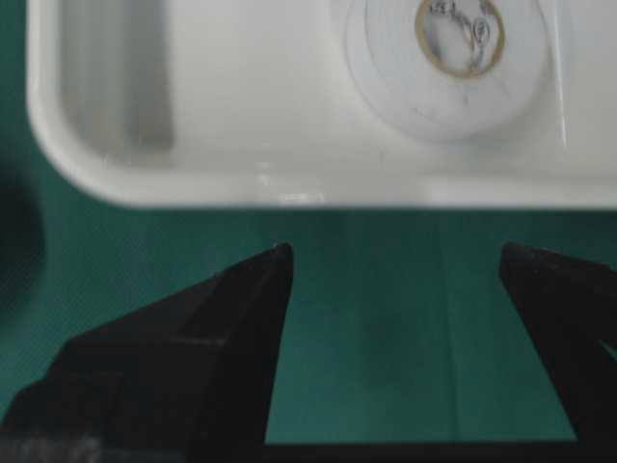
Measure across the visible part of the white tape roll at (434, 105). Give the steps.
Physical size ≈ 7.6 cm
Opposite edges: (351, 70), (546, 70)
Apparent size = 546 − 351 = 195 px
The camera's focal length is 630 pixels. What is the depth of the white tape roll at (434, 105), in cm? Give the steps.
Distance from the camera = focal length × physical size / apparent size = 630 × 7.6 / 195 = 24.6 cm
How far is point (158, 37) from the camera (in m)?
0.227
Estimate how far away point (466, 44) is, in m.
0.240
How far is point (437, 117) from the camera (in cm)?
24.6
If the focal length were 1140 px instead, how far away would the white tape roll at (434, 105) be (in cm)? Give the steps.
Distance from the camera = focal length × physical size / apparent size = 1140 × 7.6 / 195 = 44.4 cm
